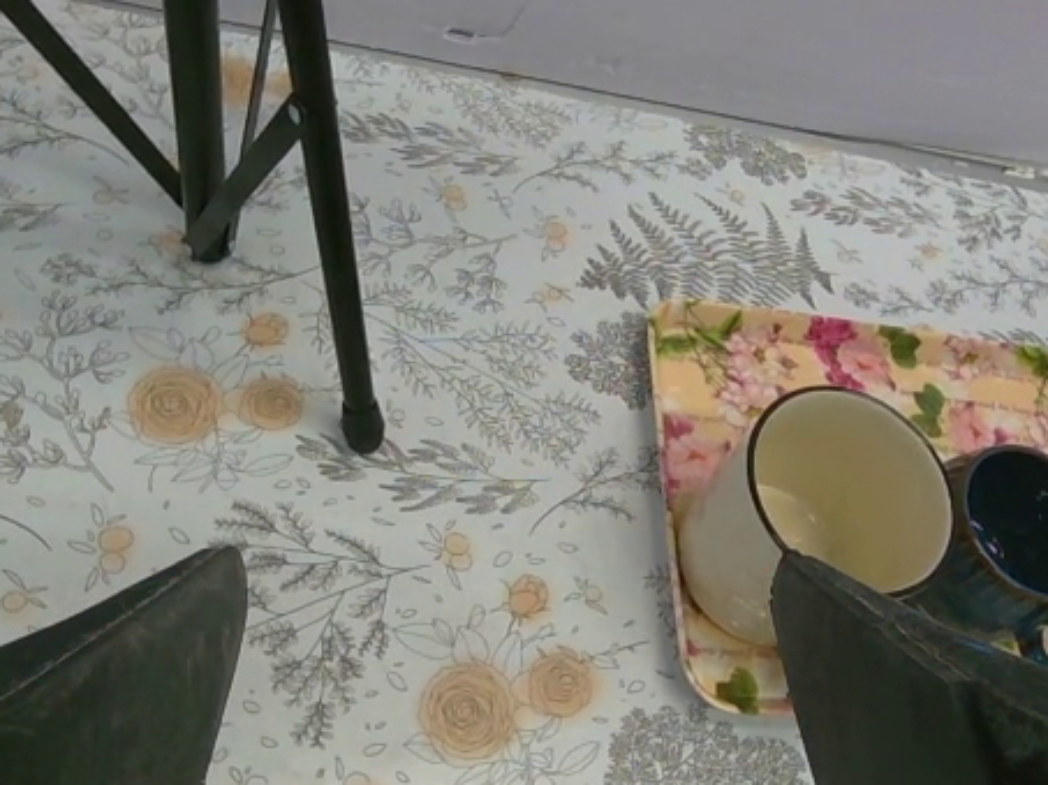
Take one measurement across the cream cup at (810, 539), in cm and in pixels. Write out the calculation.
Physical span: about 11.2 cm
Edge pixels: (737, 633), (904, 420)
Apparent span = sqrt((904 - 737)^2 + (633 - 420)^2) = 271 px
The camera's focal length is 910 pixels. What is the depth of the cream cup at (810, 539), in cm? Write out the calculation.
Distance from the camera = focal length * physical span / apparent span = 910 * 11.2 / 271 = 37.6 cm
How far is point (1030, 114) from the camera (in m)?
0.609
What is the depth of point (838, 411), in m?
0.371
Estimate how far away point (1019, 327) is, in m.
0.548
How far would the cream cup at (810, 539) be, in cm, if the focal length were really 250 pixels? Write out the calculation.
Distance from the camera = focal length * physical span / apparent span = 250 * 11.2 / 271 = 10.3 cm
